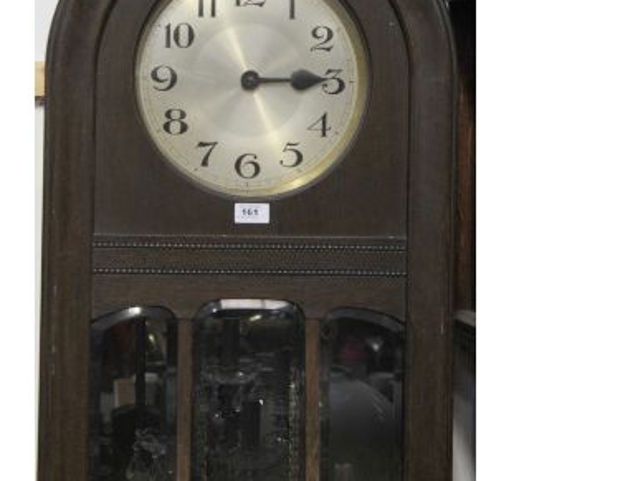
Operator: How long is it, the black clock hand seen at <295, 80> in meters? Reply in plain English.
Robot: Along its longest axis, the black clock hand seen at <295, 80> measures 0.10 m.
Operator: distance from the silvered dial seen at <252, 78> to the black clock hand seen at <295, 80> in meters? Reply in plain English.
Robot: Between the silvered dial seen at <252, 78> and the black clock hand seen at <295, 80>, the distance is 0.05 m.
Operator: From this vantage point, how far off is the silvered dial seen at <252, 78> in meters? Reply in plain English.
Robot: The estimated depth of the silvered dial seen at <252, 78> from the camera is 1.51 m.
